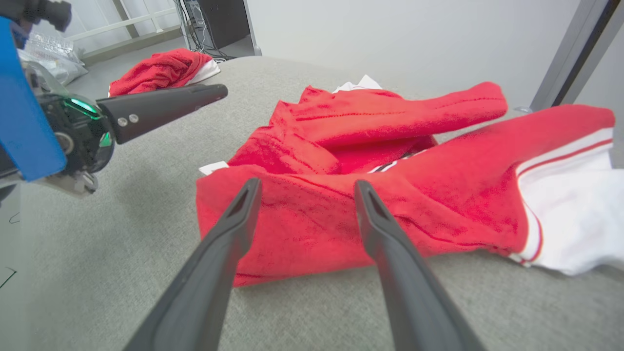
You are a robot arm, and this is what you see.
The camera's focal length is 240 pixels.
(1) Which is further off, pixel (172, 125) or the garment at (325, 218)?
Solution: pixel (172, 125)
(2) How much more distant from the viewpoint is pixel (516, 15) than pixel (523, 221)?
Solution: 29.1cm
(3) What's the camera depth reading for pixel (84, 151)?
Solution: 12.2cm
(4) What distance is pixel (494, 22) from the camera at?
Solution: 44.9cm
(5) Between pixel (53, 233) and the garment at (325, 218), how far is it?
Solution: 25.0cm
